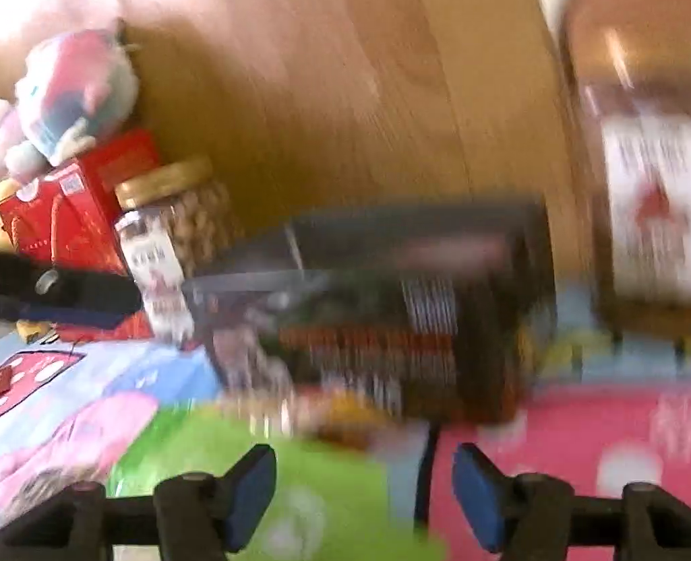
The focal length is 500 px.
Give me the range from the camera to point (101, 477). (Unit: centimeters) Maybe 27 centimeters.
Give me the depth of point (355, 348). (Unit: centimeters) Somewhere near 24 centimeters.
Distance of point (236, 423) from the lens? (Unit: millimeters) Somewhere near 204 millimeters.
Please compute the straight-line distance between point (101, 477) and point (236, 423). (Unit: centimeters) Roughly 14 centimeters in a straight line.
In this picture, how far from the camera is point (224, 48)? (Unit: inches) Estimated at 18 inches.
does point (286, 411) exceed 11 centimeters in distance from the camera yes
